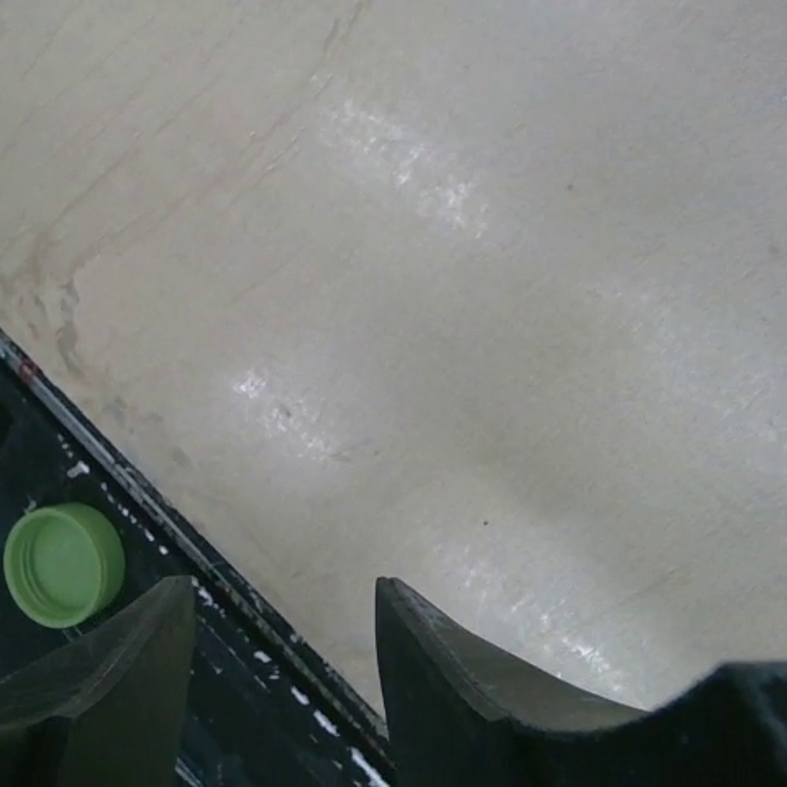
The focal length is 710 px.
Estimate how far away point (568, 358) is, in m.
0.23
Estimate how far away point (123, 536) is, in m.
0.30
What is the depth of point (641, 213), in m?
0.22
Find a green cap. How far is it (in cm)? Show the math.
Pixel: (63, 563)
Edge pixels: (9, 591), (119, 536)
Span in the image = √((119 - 9)² + (591 - 536)²) = 123 px
Actual span ≈ 5.4 cm
Distance from the camera = focal length × actual span / span in the image = 710 × 5.4 / 123 = 31.2 cm
